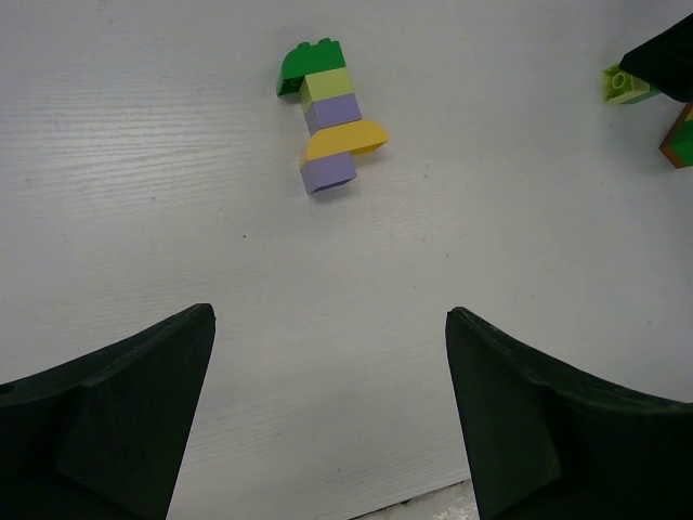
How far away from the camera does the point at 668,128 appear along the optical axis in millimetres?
417

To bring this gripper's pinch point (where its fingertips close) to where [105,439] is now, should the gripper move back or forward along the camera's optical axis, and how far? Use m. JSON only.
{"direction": "back", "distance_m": 0.066}

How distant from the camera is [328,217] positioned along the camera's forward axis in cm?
32.4

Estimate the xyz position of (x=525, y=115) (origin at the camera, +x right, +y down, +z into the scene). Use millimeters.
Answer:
(163, -134, 372)

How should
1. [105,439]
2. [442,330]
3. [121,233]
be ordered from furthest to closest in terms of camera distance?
[442,330], [121,233], [105,439]

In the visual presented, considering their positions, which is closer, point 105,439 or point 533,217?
point 105,439

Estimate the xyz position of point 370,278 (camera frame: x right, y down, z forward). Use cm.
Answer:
(2.3, 1.0, 33.3)

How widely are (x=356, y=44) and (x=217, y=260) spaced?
0.653 feet

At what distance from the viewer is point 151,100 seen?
28.9 centimetres

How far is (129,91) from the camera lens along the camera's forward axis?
0.29 meters

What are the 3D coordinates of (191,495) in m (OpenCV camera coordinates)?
(-0.107, 0.162, 0.297)

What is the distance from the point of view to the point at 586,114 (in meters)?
0.39

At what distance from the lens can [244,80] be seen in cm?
30.7

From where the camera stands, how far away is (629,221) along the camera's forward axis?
1.327ft

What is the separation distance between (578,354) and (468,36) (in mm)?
301

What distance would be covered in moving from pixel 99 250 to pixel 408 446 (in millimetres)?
275

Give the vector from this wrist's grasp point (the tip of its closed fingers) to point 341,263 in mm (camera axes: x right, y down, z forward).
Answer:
(5, -19, 177)

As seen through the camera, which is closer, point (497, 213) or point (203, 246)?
point (203, 246)

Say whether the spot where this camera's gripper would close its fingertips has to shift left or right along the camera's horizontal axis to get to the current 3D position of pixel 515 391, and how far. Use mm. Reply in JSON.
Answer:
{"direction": "right", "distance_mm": 42}

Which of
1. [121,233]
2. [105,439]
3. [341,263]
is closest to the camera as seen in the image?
[105,439]

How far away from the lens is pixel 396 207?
33.9 centimetres

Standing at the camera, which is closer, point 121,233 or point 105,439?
point 105,439

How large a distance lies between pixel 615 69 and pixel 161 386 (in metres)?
0.46

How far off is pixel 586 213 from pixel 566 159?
0.05m

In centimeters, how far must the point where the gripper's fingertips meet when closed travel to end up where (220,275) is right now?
17.4

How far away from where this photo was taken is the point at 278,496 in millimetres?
314

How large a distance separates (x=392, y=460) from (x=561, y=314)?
200 millimetres
